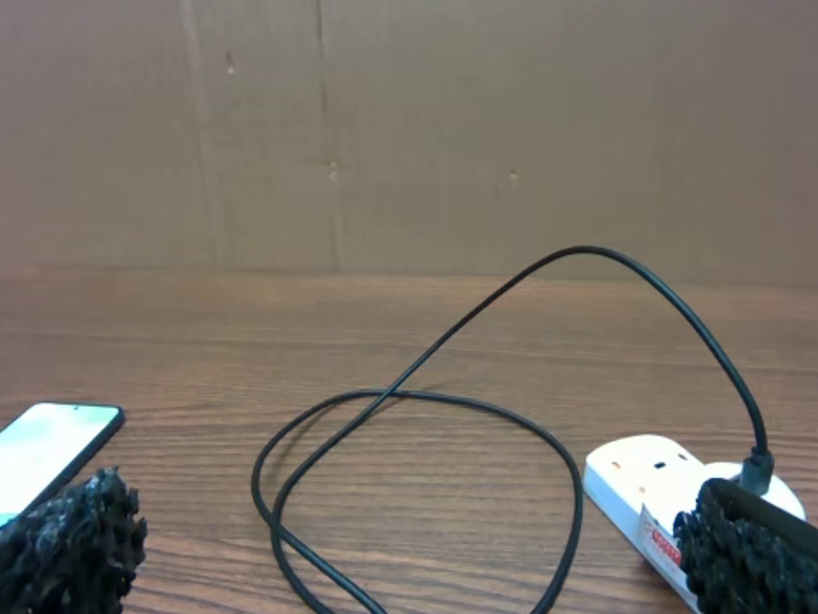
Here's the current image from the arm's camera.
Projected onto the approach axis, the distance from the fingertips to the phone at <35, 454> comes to 0.22 m.
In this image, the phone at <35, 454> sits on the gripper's left.
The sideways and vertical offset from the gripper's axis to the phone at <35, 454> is 0.26 m left and 0.18 m down.
